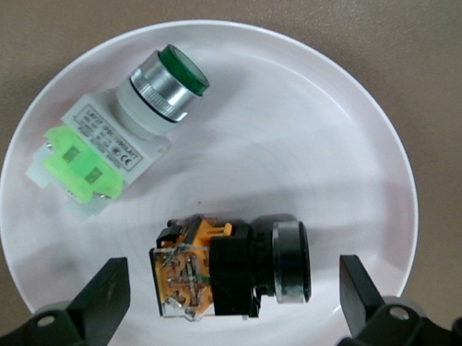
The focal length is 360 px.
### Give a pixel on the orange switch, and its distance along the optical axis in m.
229,270, 0.150 m

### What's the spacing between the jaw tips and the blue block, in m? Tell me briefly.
I can't find the blue block in this picture.

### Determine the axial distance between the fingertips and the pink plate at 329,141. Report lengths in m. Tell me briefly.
0.007 m along the approach axis.

